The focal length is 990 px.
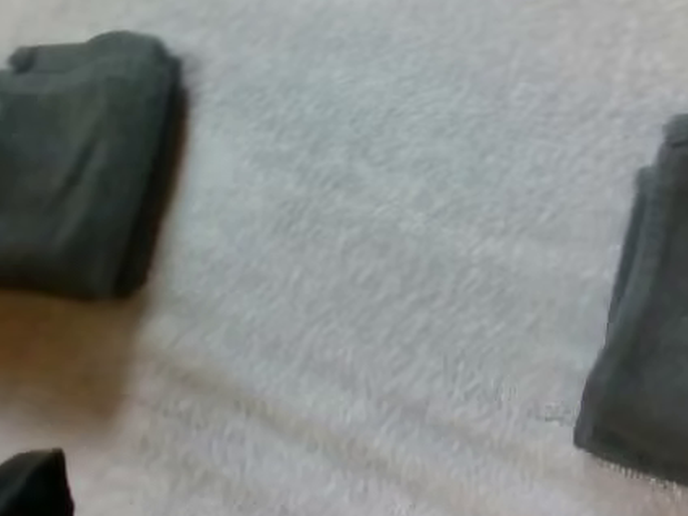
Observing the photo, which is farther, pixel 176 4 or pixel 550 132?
pixel 176 4

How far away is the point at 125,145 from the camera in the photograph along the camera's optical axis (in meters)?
0.545

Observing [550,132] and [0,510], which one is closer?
[0,510]

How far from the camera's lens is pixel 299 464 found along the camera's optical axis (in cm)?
48.7

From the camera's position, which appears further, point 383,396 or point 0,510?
point 383,396

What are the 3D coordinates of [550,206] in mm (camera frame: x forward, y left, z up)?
(469, -98, 24)

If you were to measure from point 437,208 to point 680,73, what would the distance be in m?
0.129

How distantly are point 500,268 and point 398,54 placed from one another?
0.144m

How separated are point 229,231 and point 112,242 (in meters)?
0.064

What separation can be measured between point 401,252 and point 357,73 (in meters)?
0.114

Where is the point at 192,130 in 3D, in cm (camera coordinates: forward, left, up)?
(59.5, 9.1, 7.6)

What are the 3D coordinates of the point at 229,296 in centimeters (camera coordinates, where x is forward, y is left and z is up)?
(54.1, 6.3, -2.1)

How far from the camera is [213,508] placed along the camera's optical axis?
502mm

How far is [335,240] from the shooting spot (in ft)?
1.708

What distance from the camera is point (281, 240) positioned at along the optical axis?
0.537 m

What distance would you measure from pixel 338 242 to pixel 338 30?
132mm

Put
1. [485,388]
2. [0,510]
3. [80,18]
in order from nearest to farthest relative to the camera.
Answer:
1. [0,510]
2. [485,388]
3. [80,18]

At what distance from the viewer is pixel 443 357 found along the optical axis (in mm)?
469

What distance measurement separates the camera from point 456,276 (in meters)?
0.480

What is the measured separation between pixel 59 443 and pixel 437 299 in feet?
0.786

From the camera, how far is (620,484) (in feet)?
1.351

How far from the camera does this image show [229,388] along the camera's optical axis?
521 millimetres

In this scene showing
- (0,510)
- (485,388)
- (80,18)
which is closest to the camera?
(0,510)
